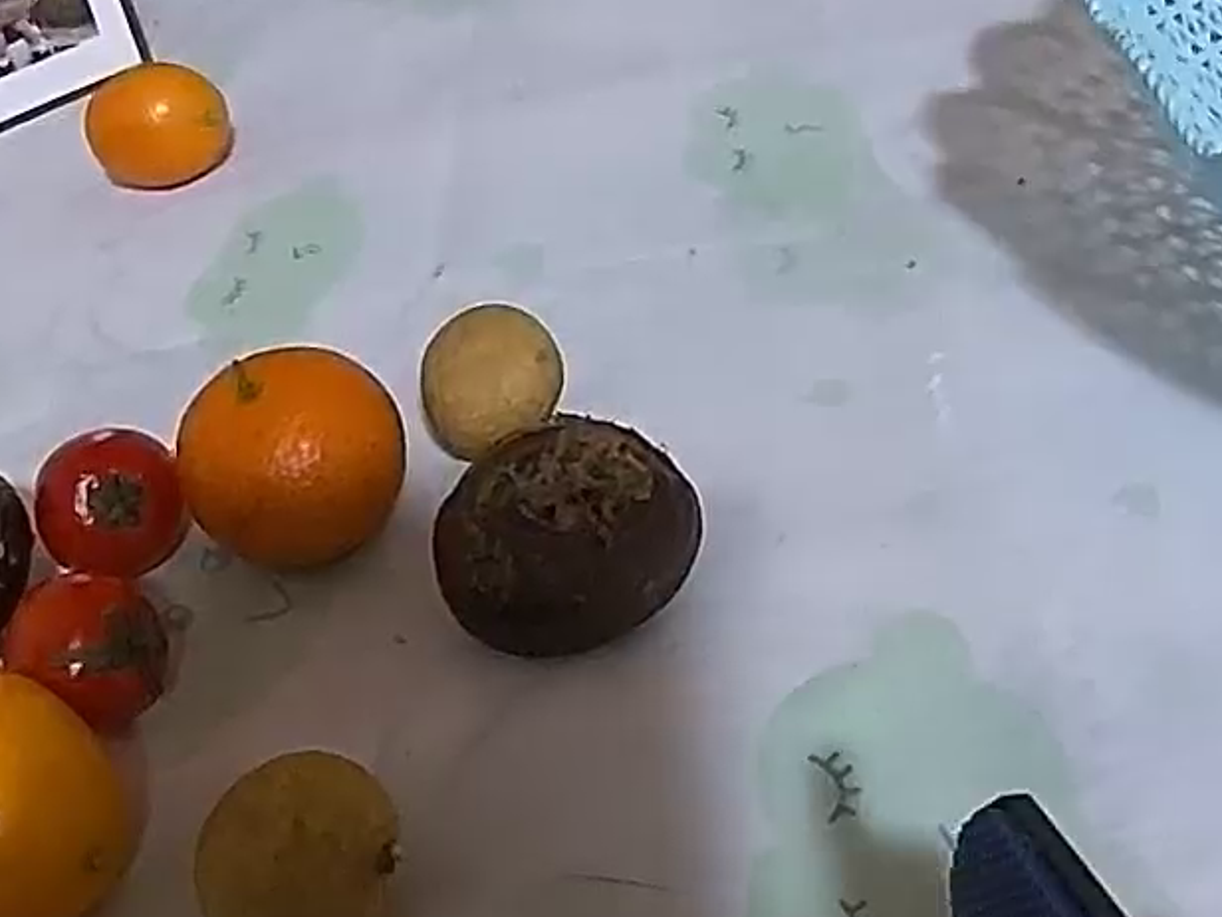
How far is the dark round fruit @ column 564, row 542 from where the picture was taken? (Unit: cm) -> The dark round fruit @ column 564, row 542 sits about 17.2 centimeters away.
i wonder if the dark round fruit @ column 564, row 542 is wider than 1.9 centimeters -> yes
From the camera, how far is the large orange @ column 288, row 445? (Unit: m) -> Depth: 0.193 meters.
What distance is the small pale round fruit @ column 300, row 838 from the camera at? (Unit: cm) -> Roughly 14.3 centimeters from the viewpoint.
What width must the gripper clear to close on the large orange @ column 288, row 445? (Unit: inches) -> I'd put it at 1.5 inches.
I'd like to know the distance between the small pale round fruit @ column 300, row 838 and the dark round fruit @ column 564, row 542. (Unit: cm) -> I get 5.7 centimeters.
